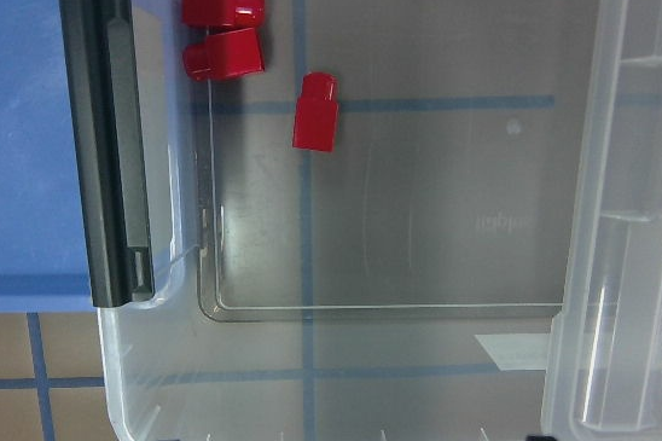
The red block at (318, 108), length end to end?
58 mm
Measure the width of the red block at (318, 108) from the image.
32 mm
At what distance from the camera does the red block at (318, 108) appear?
417 mm
